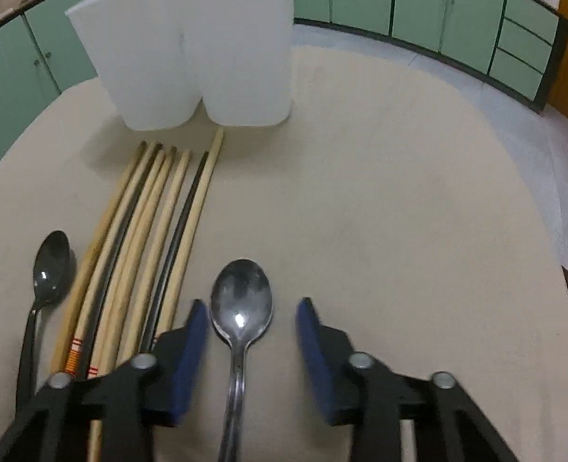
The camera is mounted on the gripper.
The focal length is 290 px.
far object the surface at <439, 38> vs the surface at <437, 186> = the surface at <439, 38>
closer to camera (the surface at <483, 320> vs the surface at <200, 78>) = the surface at <483, 320>
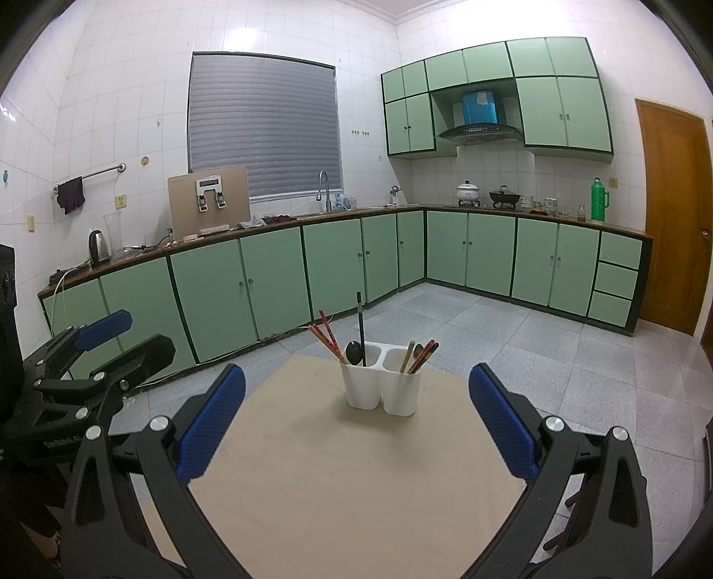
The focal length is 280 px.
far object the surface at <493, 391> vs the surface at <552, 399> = the surface at <552, 399>
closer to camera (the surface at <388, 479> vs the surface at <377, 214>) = the surface at <388, 479>
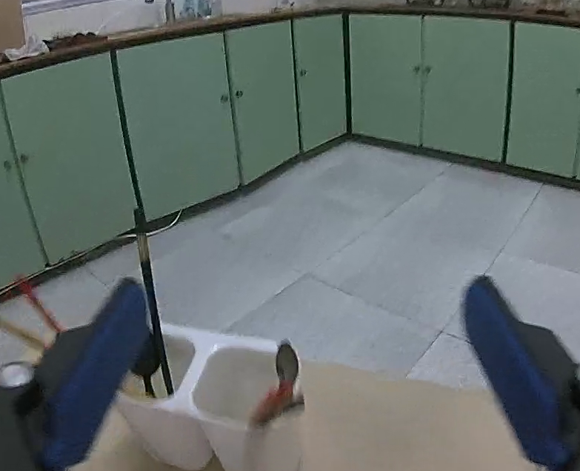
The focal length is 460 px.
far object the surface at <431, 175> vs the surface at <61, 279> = the surface at <431, 175>
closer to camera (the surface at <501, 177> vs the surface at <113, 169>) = the surface at <113, 169>
